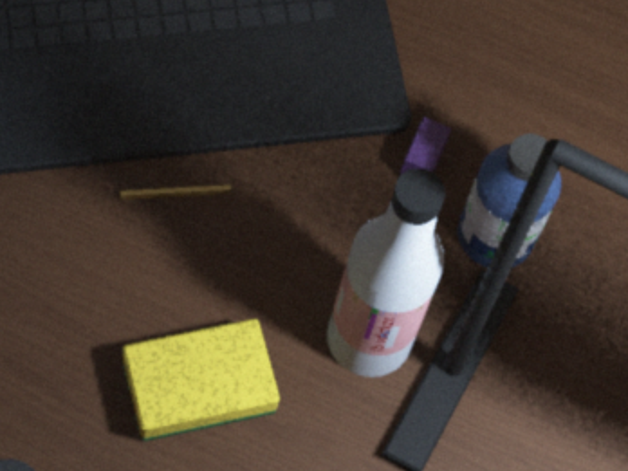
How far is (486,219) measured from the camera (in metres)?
1.32

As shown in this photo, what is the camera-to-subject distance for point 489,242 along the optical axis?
134.7 cm

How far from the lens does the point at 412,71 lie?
1445 mm

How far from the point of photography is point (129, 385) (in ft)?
4.27

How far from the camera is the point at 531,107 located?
144.2 cm

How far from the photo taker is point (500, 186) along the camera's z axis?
4.253ft

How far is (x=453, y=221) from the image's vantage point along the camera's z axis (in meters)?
1.39

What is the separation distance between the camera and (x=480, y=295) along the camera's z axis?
1.21m
